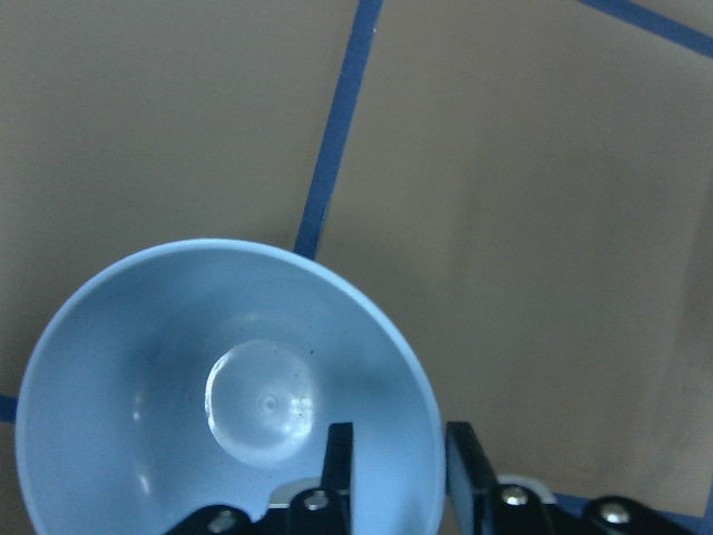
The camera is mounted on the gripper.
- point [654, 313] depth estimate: 10.7in
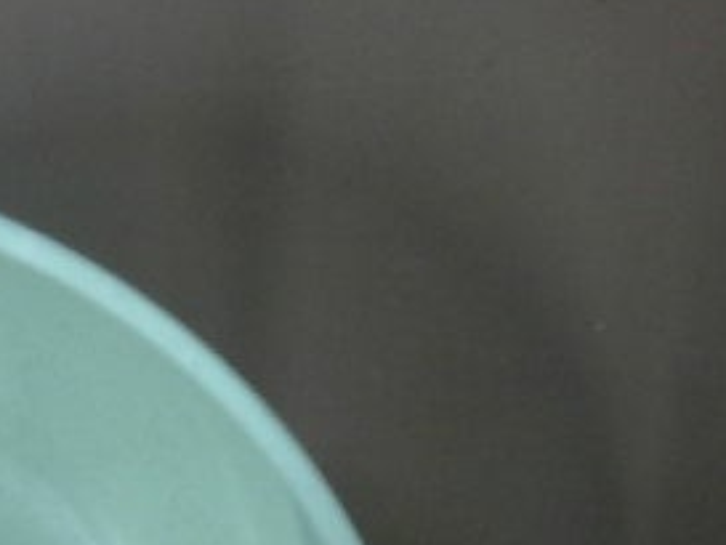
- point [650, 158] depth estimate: 6.7in
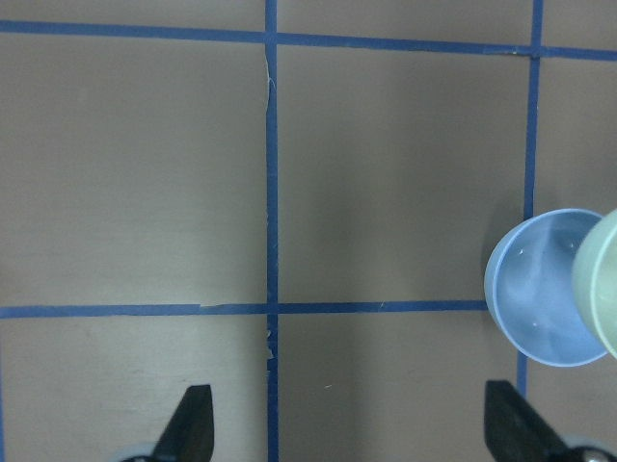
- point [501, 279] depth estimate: 16.6in
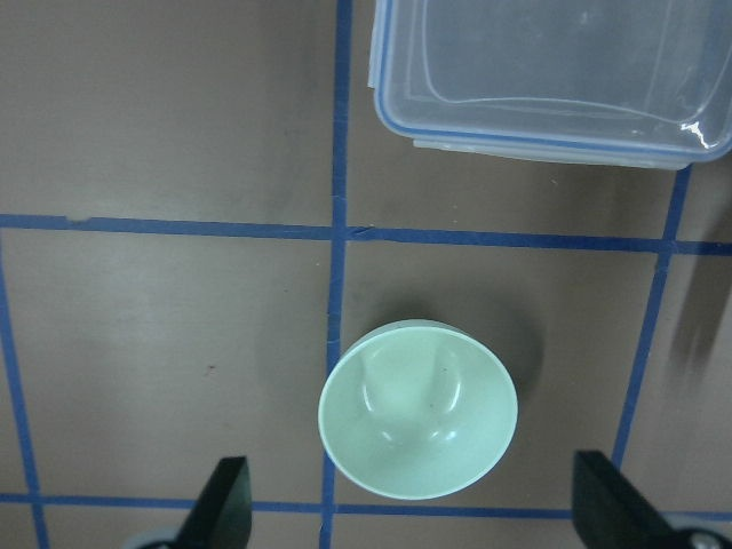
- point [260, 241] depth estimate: 14.9in
